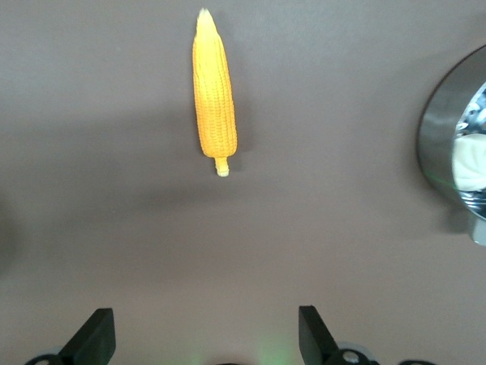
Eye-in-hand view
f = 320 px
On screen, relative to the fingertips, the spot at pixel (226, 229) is higher.
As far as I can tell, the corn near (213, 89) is 0.39 m from the camera.
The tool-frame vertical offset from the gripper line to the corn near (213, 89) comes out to 0.17 m up.
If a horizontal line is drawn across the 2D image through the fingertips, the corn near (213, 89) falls above it.
